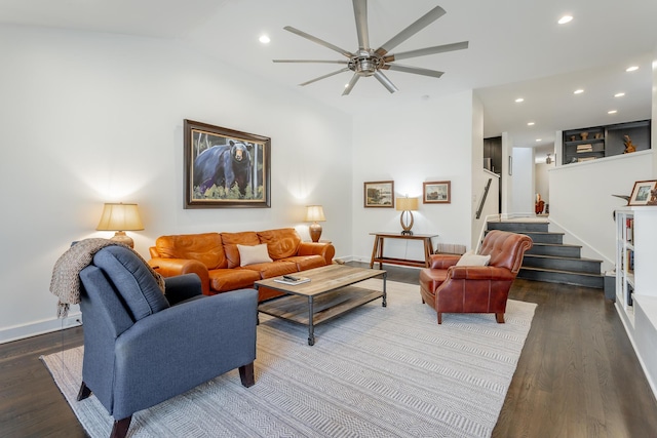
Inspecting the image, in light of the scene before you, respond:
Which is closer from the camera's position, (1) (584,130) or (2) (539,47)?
(2) (539,47)

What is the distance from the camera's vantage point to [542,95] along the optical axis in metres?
5.70

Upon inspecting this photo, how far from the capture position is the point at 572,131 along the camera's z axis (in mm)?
8211

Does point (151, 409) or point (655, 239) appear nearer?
point (151, 409)

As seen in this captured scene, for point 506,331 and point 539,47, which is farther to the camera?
point 539,47

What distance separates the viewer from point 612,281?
3.90 metres

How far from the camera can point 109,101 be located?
3377 millimetres

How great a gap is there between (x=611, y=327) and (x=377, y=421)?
9.28 ft

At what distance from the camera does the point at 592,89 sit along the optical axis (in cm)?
543

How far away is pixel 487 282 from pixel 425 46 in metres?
2.94

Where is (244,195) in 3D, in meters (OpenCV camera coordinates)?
(-1.30, -0.37, 4.75)

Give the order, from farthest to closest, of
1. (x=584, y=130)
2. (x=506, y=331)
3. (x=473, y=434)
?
(x=584, y=130)
(x=506, y=331)
(x=473, y=434)

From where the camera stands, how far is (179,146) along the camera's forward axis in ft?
13.1

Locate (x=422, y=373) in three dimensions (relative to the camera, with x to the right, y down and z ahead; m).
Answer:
(0.67, 1.11, 2.20)

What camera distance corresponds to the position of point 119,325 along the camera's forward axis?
5.08 ft

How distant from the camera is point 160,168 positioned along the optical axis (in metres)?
3.83

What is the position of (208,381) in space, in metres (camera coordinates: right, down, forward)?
(-0.76, 1.04, 1.96)

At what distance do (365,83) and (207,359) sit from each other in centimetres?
477

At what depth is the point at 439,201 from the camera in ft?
19.1

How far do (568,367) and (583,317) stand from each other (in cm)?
140

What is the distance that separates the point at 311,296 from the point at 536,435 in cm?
168

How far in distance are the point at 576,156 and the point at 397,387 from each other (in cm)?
908

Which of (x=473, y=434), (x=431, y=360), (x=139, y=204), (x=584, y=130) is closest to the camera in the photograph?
(x=473, y=434)
